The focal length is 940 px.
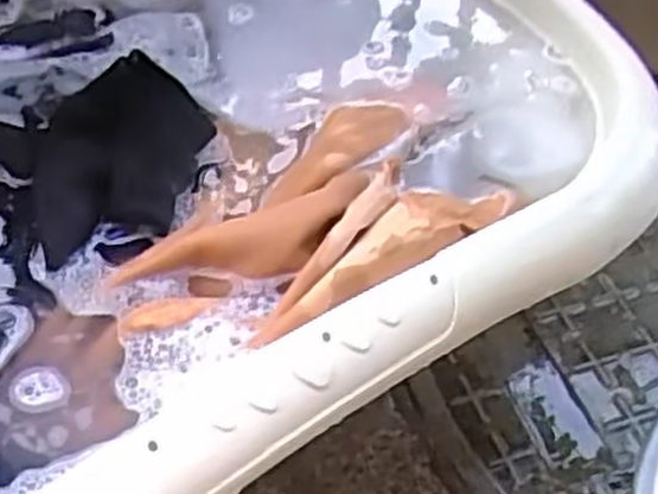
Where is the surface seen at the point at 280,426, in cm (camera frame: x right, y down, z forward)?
(-2.7, 9.8, 51.2)

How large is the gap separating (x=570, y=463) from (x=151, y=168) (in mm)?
421

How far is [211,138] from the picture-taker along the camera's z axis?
0.646m

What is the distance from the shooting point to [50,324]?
537 mm

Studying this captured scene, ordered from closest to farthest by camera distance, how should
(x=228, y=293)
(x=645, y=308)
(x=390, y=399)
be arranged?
(x=228, y=293) → (x=390, y=399) → (x=645, y=308)

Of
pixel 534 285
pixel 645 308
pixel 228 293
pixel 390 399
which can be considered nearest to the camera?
pixel 228 293

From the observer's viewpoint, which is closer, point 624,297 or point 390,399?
point 390,399

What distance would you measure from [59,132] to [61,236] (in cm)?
8.1

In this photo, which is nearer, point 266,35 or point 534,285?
point 534,285

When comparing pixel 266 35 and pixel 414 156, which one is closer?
pixel 414 156

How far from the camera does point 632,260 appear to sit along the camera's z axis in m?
0.922

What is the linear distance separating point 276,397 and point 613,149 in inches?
12.76

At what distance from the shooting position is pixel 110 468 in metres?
0.462

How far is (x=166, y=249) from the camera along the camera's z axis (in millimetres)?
568

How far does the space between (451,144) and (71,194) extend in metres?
0.266

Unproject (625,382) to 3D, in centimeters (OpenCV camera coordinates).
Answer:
(25.5, 11.7, 82.4)

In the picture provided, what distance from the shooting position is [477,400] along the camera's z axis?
79.8 cm

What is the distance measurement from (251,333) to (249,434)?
63 millimetres

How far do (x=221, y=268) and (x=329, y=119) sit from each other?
15.0cm

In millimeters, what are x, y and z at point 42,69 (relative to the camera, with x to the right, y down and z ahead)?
(-212, -131, 687)

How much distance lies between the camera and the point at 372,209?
578 mm

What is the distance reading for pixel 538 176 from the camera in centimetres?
65.7

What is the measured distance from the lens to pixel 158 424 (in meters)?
0.488
